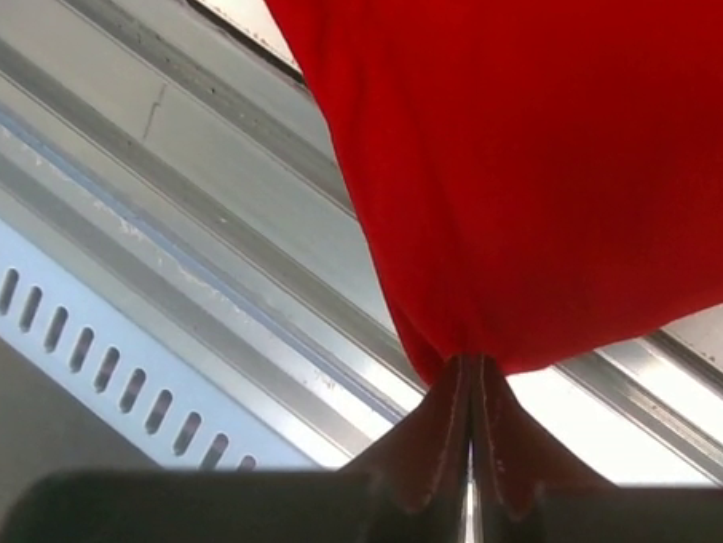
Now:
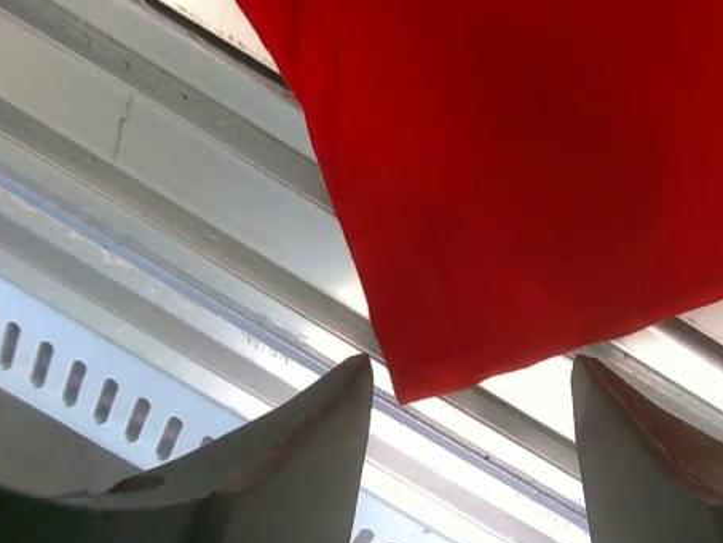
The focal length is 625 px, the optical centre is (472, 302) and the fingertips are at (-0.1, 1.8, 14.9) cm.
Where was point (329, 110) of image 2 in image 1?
[351, 117]
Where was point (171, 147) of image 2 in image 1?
[195, 132]
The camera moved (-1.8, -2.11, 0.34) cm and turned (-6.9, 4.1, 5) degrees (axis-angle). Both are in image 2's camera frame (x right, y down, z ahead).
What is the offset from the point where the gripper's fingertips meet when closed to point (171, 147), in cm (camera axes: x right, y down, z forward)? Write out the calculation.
In image 1: (195, 132)
Lens distortion: small
Corrected for the turn = (195, 132) rotated by (6.9, -4.1, -5) degrees = (109, 69)
Parallax in y = 69 - 147 = -78 px
Pixels from centre = 69 - 302 = -233 px
Depth = (focal length × move down - pixels from centre × move ahead) / parallax = (625 × (-2.11) - (-233) × 0.34) / (-78) = (-1318.75 - (-79.22)) / (-78) = -1239.53 / (-78) = 15.9 cm
Right of the camera = (x - centre x) × depth / focal length = (171 - 472) × 15.9 / 625 = -7.7 cm
Down from the camera = (y - centre y) × depth / focal length = (147 - 302) × 15.9 / 625 = -3.9 cm
Offset = (right, down, depth) - fingertips = (-7.7, -3.9, 15.9) - (-0.1, 1.8, 14.9) = (-7.6, -5.7, 1.0) cm
If I closed now, would that point be between the fingertips? no
